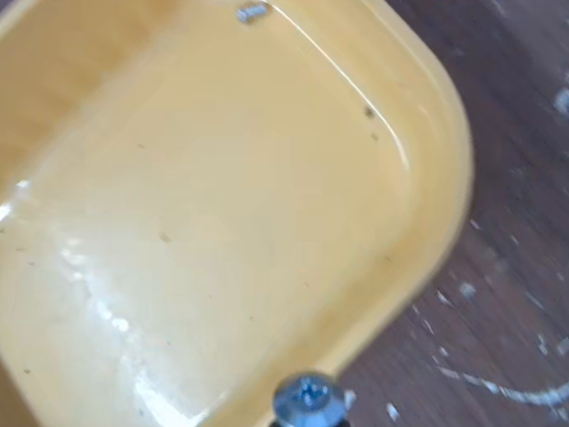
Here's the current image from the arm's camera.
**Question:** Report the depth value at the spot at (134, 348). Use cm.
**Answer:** 25.2 centimeters

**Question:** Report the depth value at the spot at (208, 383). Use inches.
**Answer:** 9.7 inches

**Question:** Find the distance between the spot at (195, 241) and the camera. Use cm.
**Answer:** 24.9 centimeters

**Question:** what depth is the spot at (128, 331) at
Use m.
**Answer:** 0.252 meters

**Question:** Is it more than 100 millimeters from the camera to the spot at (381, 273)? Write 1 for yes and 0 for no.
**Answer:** 1

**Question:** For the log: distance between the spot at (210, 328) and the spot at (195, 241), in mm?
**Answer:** 36 millimeters

